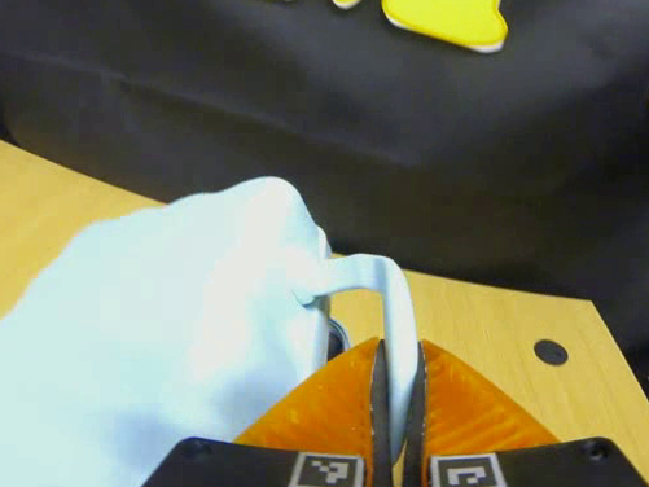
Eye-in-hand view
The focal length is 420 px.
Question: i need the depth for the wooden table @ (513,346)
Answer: 18.6 in

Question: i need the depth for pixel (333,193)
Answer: 20.3 in

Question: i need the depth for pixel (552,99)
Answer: 15.4 in

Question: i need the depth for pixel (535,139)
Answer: 16.8 in

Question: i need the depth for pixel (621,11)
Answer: 12.1 in

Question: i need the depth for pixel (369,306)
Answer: 19.5 in

